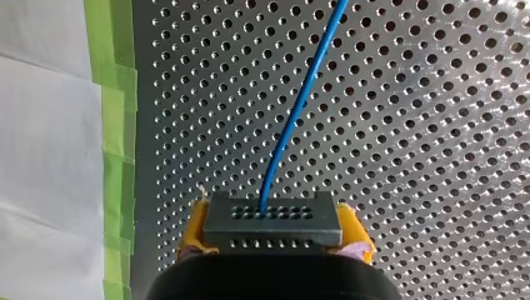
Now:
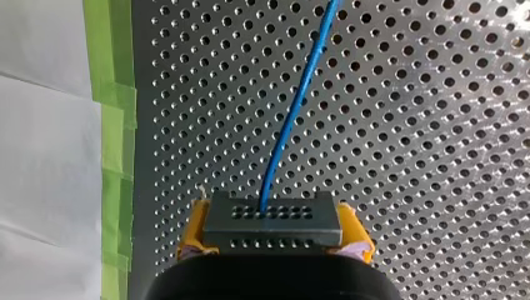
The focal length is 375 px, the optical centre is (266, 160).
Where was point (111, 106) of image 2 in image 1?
[112, 88]
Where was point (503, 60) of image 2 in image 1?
[512, 40]
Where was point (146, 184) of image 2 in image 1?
[148, 167]
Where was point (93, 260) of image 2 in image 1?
[95, 244]
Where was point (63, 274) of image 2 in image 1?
[65, 257]
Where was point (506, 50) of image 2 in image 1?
[516, 30]
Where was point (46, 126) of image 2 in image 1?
[46, 109]
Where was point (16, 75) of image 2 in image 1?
[15, 57]
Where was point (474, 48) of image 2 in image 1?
[482, 27]
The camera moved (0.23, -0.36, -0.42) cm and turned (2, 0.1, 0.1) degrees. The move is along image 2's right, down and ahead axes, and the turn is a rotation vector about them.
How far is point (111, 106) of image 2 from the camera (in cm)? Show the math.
Match in image 1: (112, 88)
Lens distortion: small
Corrected for the turn = (112, 88) rotated by (-2, -0.1, -0.1) degrees = (112, 102)
Shift in y = 102 - 106 = -4 px, too small to triangulate
Estimated depth ≈ 40.7 cm
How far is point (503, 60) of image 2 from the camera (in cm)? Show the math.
Match in image 1: (512, 40)
Lens distortion: small
Corrected for the turn = (512, 40) rotated by (-2, -0.1, -0.1) degrees = (508, 54)
Shift in y = 54 - 60 = -6 px, too small to triangulate
Estimated depth ≈ 30.7 cm
